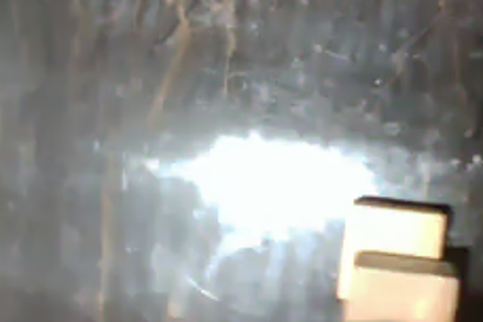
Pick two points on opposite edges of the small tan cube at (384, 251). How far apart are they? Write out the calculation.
True span ≈ 3.1 cm
Endpoints: (344, 245), (430, 258)
Span in the image = √((430 - 344)² + (258 - 245)²) = 87 px
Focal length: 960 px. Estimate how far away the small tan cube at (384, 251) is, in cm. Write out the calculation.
Distance = focal length × true span / span in the image = 960 × 3.1 / 87 = 34.2 cm
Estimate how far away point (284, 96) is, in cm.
33.5
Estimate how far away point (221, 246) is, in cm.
34.0
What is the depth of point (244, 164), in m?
0.338
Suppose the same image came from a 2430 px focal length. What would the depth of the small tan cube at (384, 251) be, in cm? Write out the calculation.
Distance = focal length × true span / span in the image = 2430 × 3.1 / 87 = 86.6 cm
